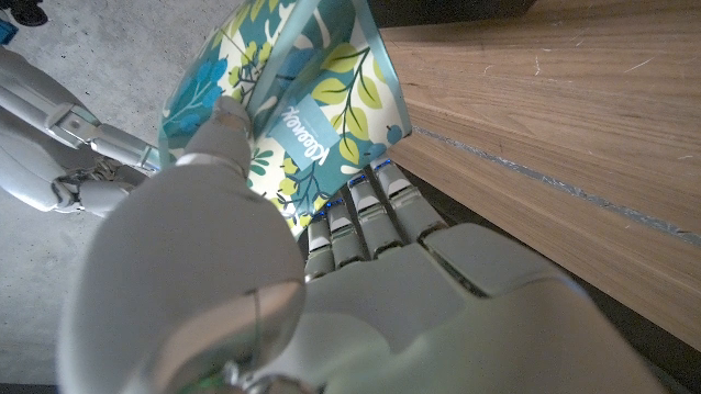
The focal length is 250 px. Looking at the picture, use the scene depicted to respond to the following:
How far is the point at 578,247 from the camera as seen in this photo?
39.9 cm

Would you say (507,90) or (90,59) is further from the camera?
(90,59)

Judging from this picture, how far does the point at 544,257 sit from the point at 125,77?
1159 millimetres

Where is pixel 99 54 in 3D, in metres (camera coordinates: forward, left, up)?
(0.671, 0.691, 0.361)

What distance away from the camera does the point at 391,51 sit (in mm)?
406

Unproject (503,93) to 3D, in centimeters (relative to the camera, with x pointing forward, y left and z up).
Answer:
(29.3, -17.8, 11.0)

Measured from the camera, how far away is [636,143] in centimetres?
22.3

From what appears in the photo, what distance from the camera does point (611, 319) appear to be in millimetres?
443

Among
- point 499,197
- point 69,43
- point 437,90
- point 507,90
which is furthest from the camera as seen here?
point 69,43

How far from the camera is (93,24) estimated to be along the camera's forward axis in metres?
0.646

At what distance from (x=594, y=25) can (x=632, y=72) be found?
4.3cm

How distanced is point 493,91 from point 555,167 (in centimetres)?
11.9

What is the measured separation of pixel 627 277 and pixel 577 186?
0.574 feet

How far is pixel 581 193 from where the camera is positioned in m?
0.313

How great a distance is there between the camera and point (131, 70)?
711 millimetres

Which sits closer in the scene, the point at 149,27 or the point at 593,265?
the point at 593,265

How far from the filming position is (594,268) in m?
0.406

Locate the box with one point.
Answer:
(296, 99)
